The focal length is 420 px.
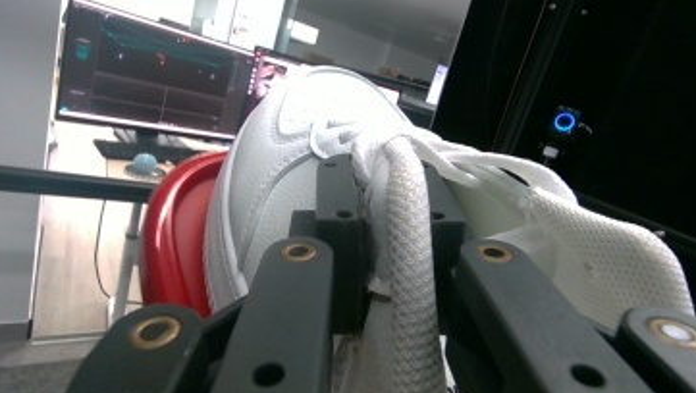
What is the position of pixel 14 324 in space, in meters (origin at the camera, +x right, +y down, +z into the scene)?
(-1.112, 0.428, 1.364)

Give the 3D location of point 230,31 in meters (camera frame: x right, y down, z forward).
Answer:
(-1.206, -1.692, 4.266)

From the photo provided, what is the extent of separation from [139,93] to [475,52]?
107.5cm

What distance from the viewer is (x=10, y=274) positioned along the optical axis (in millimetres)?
1312

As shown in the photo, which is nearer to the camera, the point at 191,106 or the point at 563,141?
the point at 563,141

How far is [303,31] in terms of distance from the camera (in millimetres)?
4345

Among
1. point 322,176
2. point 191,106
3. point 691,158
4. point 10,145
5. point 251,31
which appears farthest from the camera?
point 251,31

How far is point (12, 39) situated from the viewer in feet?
3.611

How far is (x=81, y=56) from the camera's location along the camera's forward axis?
120.8cm

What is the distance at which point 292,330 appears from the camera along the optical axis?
6.0cm

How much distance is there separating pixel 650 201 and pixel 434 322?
1.277 metres

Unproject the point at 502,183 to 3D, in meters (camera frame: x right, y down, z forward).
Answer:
(0.045, -0.004, 0.122)

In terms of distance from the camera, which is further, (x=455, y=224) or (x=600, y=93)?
(x=600, y=93)

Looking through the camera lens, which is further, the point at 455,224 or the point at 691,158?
the point at 691,158

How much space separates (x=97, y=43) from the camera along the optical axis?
1219mm

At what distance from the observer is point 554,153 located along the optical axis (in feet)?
4.155

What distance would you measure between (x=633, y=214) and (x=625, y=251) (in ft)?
4.030

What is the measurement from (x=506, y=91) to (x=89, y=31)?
124.5cm

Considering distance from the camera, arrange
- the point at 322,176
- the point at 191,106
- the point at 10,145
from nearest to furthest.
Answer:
1. the point at 322,176
2. the point at 10,145
3. the point at 191,106

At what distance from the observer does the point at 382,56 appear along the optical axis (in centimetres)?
412.3

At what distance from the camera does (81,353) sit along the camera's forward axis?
1420 mm

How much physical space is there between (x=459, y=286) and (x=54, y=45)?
1444 mm

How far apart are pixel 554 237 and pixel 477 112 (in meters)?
1.276
